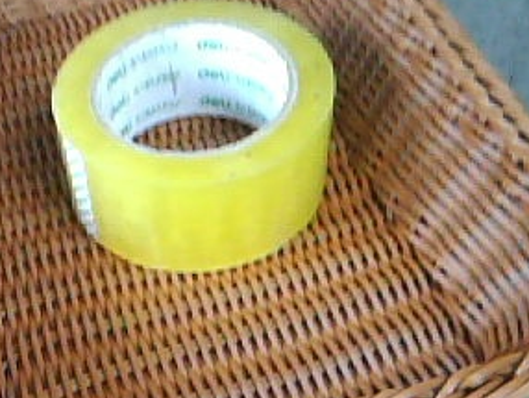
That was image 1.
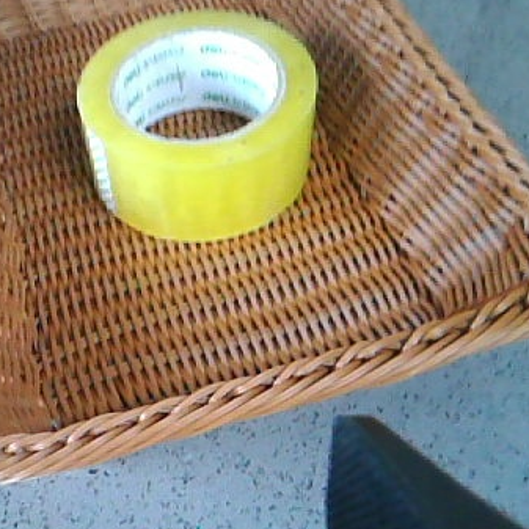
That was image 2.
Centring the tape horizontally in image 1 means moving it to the right.
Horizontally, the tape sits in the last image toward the left.
